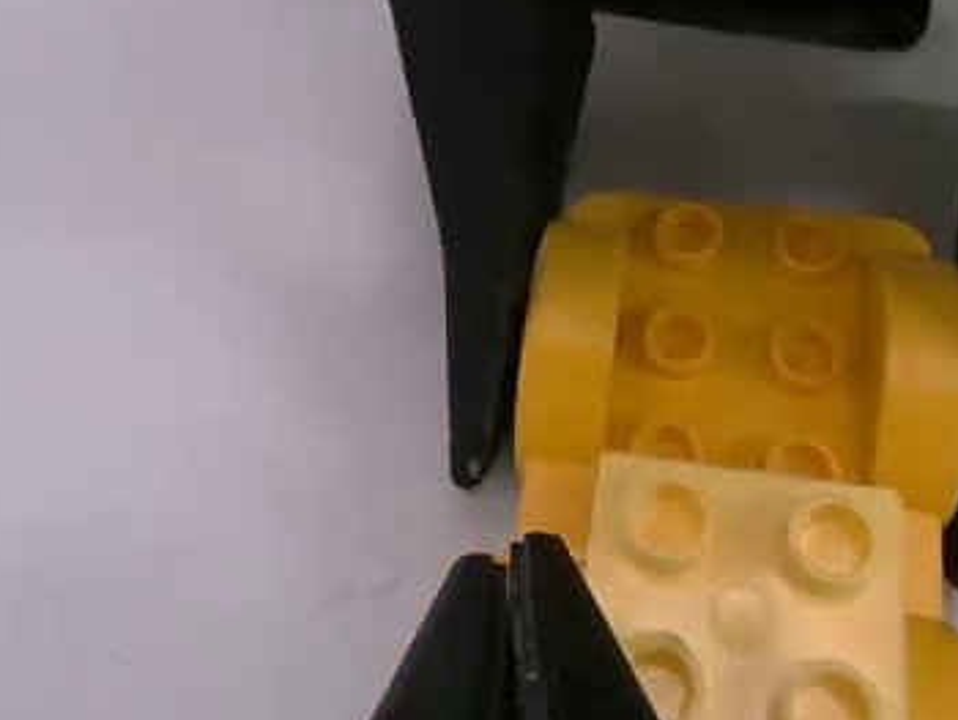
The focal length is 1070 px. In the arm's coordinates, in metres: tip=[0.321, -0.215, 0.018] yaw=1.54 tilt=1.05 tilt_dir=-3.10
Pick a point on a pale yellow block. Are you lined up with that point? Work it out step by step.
Pale yellow block: at (756, 631)
Where the gripper would land, going straight down: (564, 705)
Error right in the image ≈ 0.023 m
Error up in the image ≈ 0.001 m
Image right, in the arm's axes = (cos(yaw), sin(yaw)) = (cos(1.54), sin(1.54)) = (0.031, 1.000)
Image up, in the arm's axes = (-sin(yaw), cos(yaw)) = (-1.000, 0.031)
Move = error right * image right + error up * image up = 0.023 * (0.031, 1.000) + 0.001 * (-1.000, 0.031) = (0.000, 0.023) m
Target = tip + move = (0.321, -0.215) + (0.000, 0.023) = (0.321, -0.192) m
Distance to move = sqrt(0.000^2 + 0.023^2) = 0.023 m
Lined up (within 0.02 m)? 0.023 >= 0.02, so no
